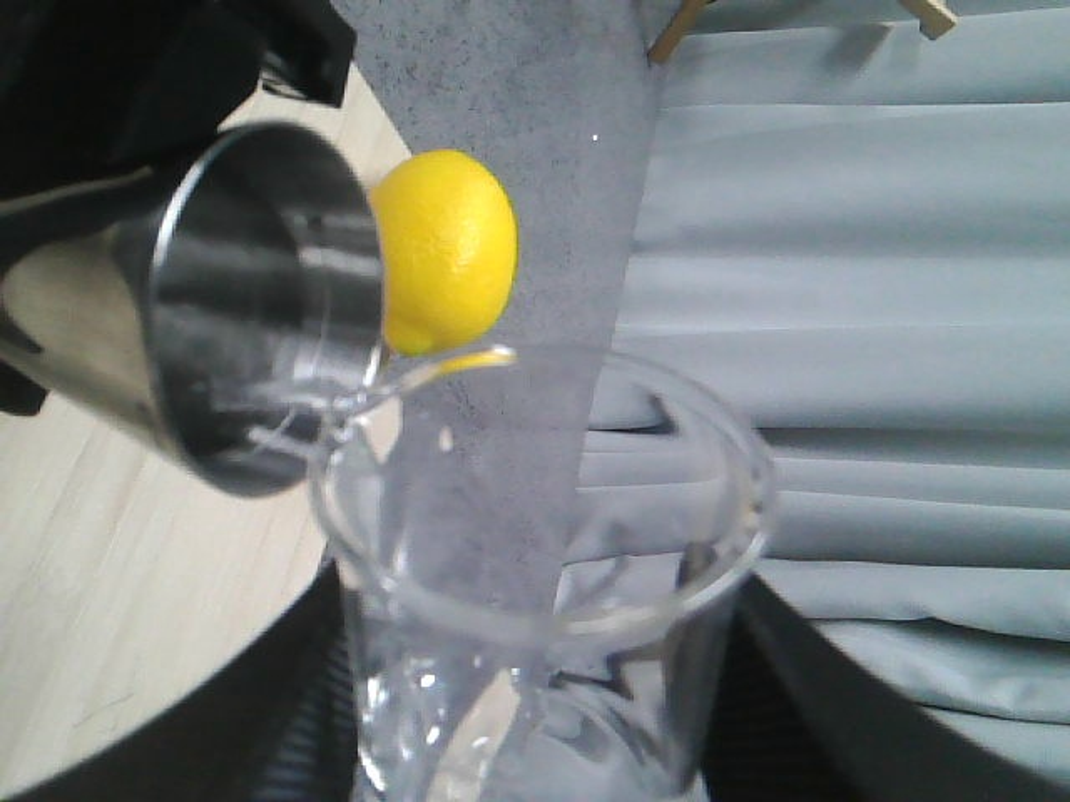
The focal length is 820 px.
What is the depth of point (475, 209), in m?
0.312
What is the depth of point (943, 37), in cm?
77.6
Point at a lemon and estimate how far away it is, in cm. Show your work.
Pixel: (443, 209)
Endpoints: (437, 150), (456, 345)
Size in pixels = sqrt((456 - 437)^2 + (345 - 150)^2) = 196 px
True size: about 7.7 cm
Distance from the camera = focal length * true size / size in pixels = 820 * 7.7 / 196 = 32.2 cm
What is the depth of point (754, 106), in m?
0.821
